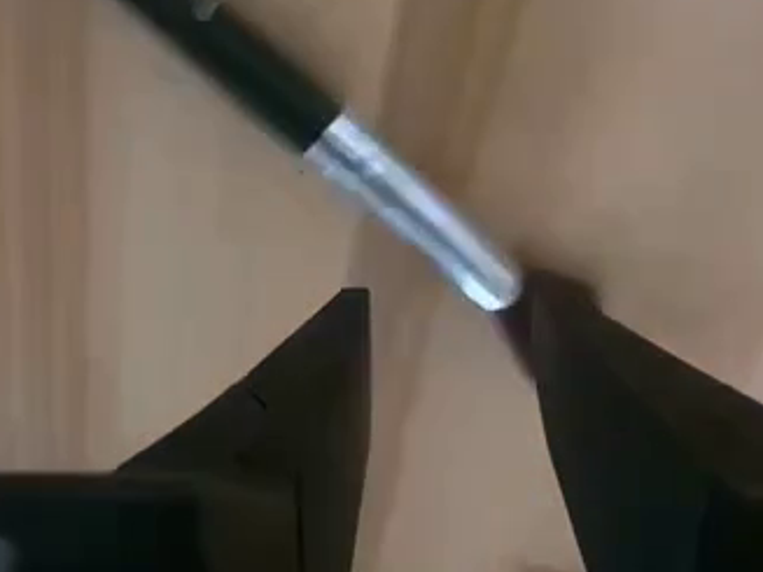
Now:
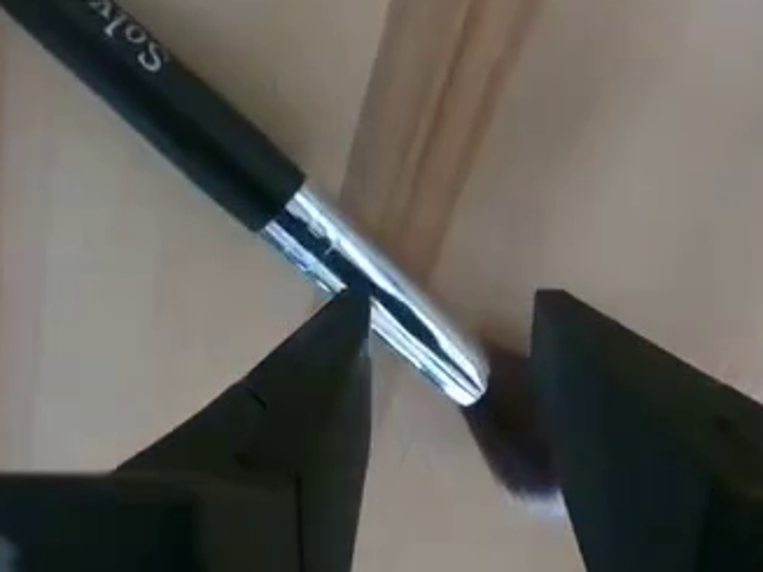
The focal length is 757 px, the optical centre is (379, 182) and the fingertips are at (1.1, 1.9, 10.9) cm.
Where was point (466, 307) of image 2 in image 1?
[501, 229]
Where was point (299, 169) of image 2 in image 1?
[337, 101]
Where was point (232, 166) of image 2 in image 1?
[279, 97]
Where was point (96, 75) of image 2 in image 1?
[164, 27]
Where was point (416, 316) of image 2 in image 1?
[452, 230]
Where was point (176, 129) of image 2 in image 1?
[231, 68]
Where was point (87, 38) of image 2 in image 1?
out of view
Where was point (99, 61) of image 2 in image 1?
[159, 20]
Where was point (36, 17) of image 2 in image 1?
out of view
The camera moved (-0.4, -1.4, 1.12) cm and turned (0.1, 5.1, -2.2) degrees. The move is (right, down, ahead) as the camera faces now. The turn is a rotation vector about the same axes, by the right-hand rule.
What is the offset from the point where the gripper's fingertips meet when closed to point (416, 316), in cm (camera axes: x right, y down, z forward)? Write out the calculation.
Same point in image 1: (452, 230)
Lens distortion: small
Without the rotation = (452, 230) rotated by (-0.1, -5.1, 2.2) degrees = (383, 233)
Disparity in y = 233 - 316 = -83 px
Pixels from centre = 233 - 182 = 51 px
Depth = (focal length * move down - pixels from centre * move ahead) / disparity = (757 * (-1.4) - 51 * 1.12) / (-83) = (-1059.8 - 57.12) / (-83) = -1116.92 / (-83) = 13.5 cm
Right of the camera = (x - centre x) * depth / focal length = (416 - 379) * 13.5 / 757 = 0.7 cm
Down from the camera = (y - centre y) * depth / focal length = (316 - 182) * 13.5 / 757 = 2.4 cm
Offset = (right, down, depth) - fingertips = (0.7, 2.4, 13.5) - (1.1, 1.9, 10.9) = (-0.4, 0.5, 2.6) cm
Between the fingers? no
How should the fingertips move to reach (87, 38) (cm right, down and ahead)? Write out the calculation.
Same point in image 1: out of view, so can't triangulate
Depth ≈ 10.5 cm
Right of the camera = (x - centre x) * depth / focal length = (87 - 379) * 10.5 / 757 = -4.1 cm
Down from the camera = (y - centre y) * depth / focal length = (38 - 182) * 10.5 / 757 = -2.0 cm
Offset = (right, down, depth) - fingertips = (-4.1, -2.0, 10.5) - (1.1, 1.9, 10.9) = (-5.2, -3.9, -0.4) cm
Between the fingers? no
